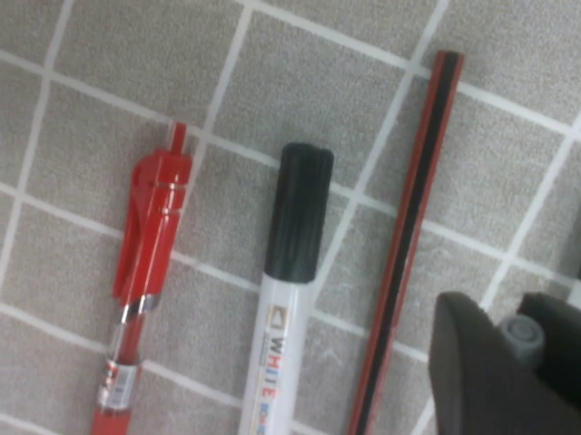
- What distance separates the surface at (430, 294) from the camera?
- 0.170 m
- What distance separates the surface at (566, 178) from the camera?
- 0.158 m
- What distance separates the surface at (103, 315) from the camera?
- 0.183 m
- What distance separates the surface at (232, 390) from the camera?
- 0.185 m
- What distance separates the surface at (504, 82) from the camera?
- 0.154 m
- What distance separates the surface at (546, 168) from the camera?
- 0.158 m
